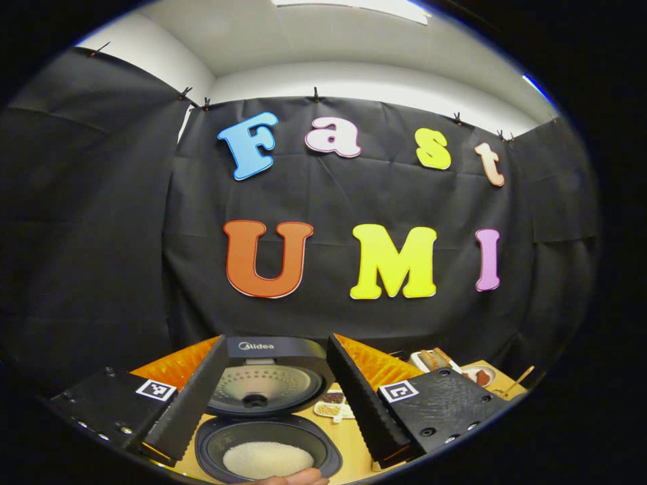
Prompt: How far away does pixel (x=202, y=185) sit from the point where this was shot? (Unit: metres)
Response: 0.707 m or so.

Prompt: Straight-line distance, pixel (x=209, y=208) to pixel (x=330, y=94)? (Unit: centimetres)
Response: Around 81.8 cm, point to point.

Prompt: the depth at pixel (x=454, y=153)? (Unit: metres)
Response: I'd estimate 0.744 m.

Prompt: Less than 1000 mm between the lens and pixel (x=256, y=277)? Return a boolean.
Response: True

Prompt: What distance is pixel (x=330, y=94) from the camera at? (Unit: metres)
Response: Around 0.801 m.

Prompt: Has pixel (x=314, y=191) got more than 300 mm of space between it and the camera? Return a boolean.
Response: True

